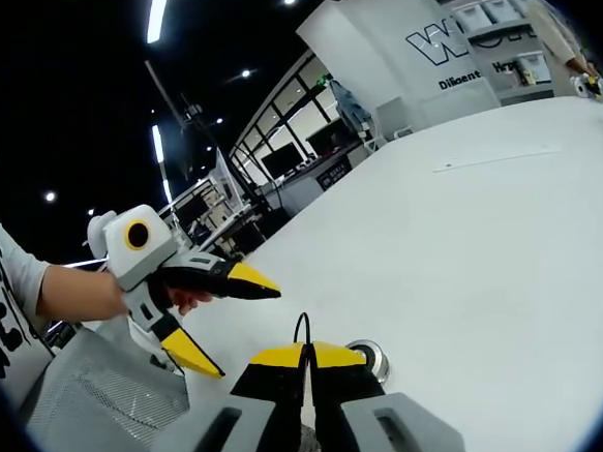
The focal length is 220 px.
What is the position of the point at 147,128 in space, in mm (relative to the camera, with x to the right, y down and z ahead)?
(-2371, -1556, 2540)

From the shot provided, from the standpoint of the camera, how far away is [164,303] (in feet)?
0.620

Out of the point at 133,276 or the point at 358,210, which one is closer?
the point at 133,276

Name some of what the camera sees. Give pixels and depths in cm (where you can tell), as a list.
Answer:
- thin black rubber ring (302,327)
- small metal wheel (370,358): 12.8 cm

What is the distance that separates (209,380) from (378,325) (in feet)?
0.754

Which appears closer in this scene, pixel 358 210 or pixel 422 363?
pixel 422 363

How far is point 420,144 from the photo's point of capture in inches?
25.25

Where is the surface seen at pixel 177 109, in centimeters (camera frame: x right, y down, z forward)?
(-36.1, -35.1, 50.4)

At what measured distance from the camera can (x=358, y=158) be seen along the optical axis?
235.0 cm

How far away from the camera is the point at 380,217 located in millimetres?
358

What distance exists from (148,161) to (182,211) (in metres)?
1.275

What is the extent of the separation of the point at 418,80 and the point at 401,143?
161.6 centimetres

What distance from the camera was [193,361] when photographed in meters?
0.126

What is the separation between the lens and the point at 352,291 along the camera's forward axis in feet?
0.781

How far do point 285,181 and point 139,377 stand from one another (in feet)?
8.397

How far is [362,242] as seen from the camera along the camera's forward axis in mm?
323

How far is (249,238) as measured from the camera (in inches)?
132.78
